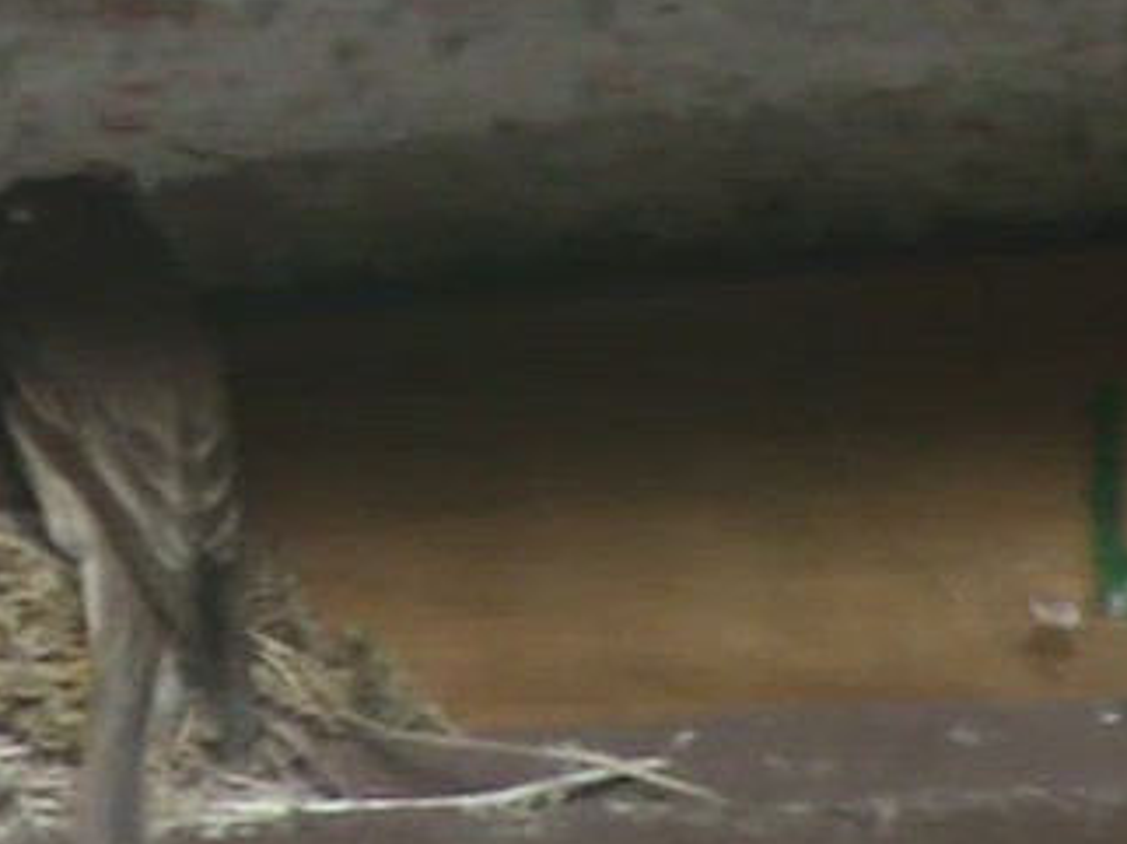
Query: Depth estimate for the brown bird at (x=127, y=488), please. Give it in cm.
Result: 119.1
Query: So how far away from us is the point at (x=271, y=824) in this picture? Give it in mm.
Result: 1157
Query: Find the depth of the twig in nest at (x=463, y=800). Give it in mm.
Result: 1157
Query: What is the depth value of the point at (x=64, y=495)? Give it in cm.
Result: 120.7
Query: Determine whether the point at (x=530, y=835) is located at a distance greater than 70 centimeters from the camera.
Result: yes
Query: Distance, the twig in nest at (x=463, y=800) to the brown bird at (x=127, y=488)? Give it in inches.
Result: 4.2
